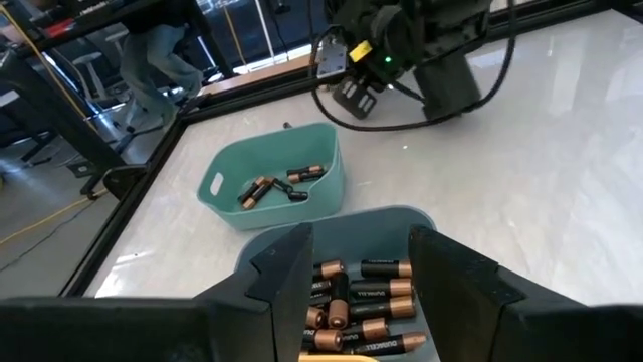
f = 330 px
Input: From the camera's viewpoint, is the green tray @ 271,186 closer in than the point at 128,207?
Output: Yes.
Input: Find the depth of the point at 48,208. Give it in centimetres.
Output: Around 258.2 centimetres.
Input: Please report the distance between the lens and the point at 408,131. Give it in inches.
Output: Around 16.2 inches.
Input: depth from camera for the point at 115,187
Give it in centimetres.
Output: Around 52.3 centimetres.
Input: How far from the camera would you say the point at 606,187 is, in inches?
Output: Around 10.7 inches.
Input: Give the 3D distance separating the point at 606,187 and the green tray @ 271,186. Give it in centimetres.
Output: Around 33.2 centimetres.
